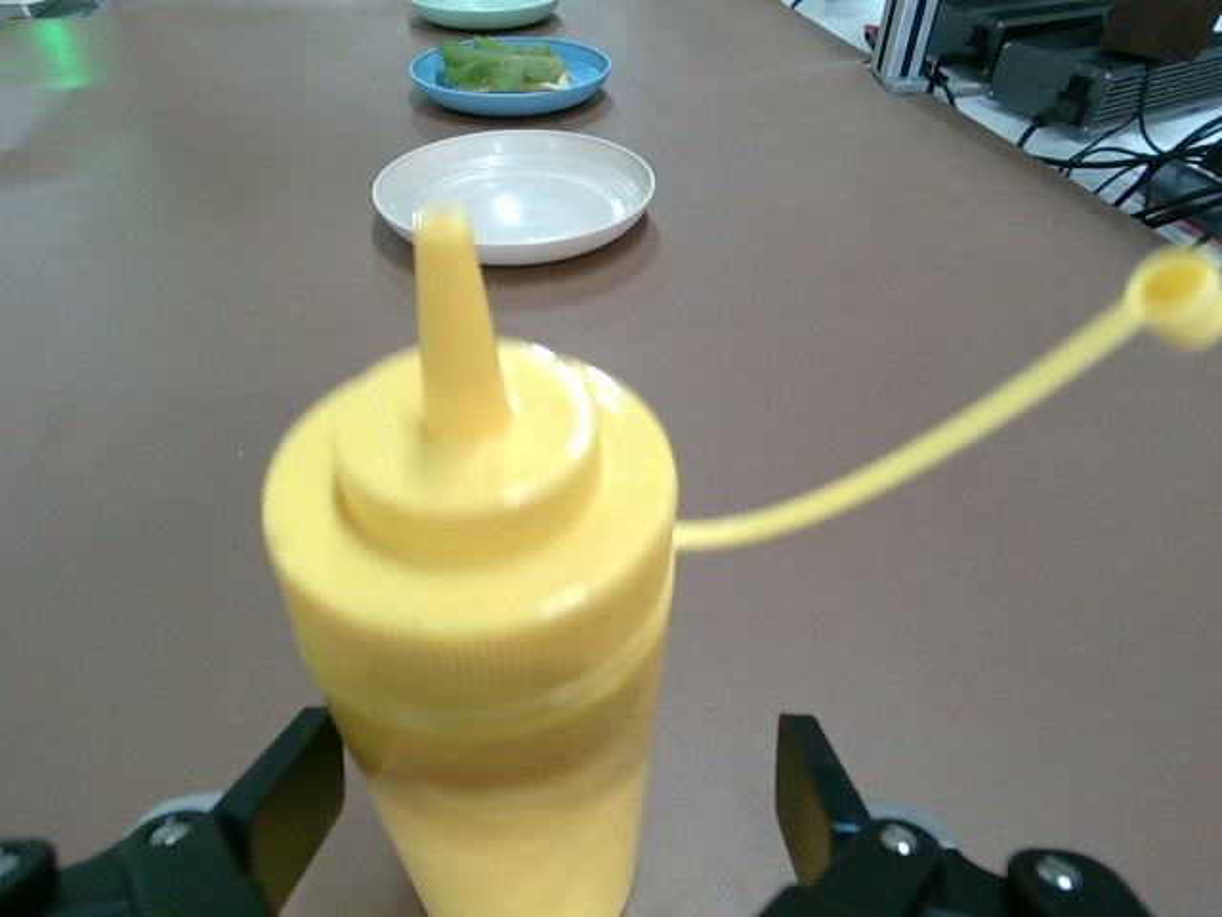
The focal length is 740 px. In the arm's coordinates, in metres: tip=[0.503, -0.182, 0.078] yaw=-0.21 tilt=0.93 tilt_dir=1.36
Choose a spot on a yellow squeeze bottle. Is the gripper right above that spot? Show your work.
Yellow squeeze bottle: at (478, 574)
Spot straight below the gripper: (566, 730)
Error right in the image ~ -0.007 m
Error up in the image ~ -0.020 m (measured parallel to the ground, though from here the point appears above the landing spot)
Image right, in the arm's axes = (cos(yaw), sin(yaw)) = (cos(-0.21), sin(-0.21)) = (0.978, -0.208)
Image up, in the arm's axes = (-sin(yaw), cos(yaw)) = (0.208, 0.978)
Move = error right * image right + error up * image up = -0.007 * (0.978, -0.208) + (-0.020) * (0.208, 0.978) = (-0.011, -0.018) m
New position = tip + move = (0.503, -0.182) + (-0.011, -0.018) = (0.492, -0.200) m
Distance to move = sqrt((-0.011)**2 + (-0.018)**2) = 0.021 m
Lined up (within 0.02 m)? 0.021 >= 0.02, so no
